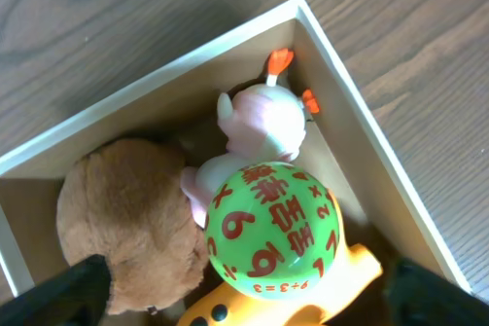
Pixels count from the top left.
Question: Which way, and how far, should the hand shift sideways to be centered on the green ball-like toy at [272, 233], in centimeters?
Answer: Right 1.2 centimeters

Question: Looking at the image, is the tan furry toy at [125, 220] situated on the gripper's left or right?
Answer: Left

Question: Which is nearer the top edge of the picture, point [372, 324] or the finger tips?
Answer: The finger tips

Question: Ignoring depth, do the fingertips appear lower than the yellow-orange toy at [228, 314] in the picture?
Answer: No

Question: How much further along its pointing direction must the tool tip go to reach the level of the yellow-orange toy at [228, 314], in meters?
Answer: 0.045 meters

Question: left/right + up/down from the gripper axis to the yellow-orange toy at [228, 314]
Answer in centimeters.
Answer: Left 0.7 centimeters; down 7.7 centimeters

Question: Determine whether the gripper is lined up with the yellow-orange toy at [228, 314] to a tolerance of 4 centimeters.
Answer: No

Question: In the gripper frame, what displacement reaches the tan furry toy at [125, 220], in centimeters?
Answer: Left 5.9 centimeters; down 2.6 centimeters; forward 6.1 centimeters

